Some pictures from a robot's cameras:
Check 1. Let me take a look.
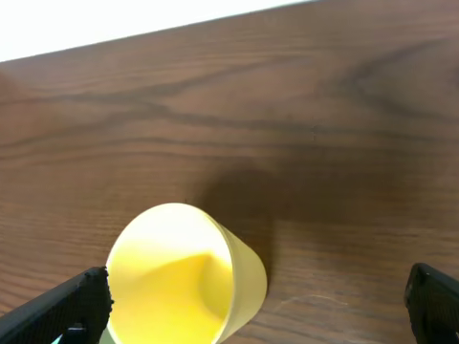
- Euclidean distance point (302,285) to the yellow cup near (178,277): 8.4 cm.
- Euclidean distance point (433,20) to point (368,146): 12.0 cm.
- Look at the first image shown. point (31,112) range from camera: 40.2 cm.
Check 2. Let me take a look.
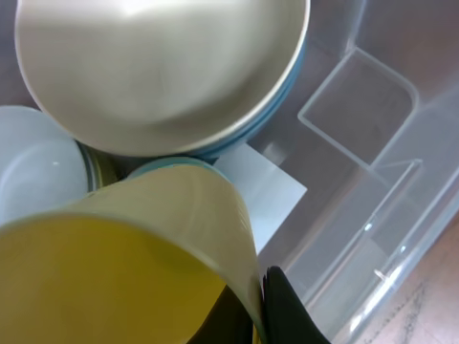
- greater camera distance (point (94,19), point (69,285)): Point (94,19).
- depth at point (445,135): 22.6 cm.
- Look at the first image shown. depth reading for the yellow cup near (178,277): 20.7 cm.
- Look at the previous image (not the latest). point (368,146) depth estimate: 22.2 cm.
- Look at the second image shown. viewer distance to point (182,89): 22.8 cm.
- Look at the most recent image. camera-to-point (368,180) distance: 23.1 cm.
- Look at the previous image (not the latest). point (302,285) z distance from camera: 20.7 cm.
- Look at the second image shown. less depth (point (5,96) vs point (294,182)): Point (294,182).
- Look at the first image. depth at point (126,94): 34.6 cm.
